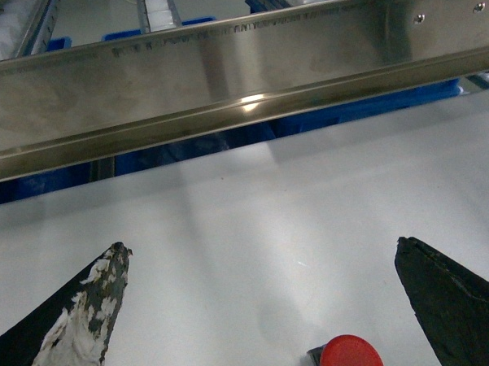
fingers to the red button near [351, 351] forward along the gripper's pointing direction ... 41 mm.
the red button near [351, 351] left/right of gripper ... Right.
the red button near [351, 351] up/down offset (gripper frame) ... 120 mm down.
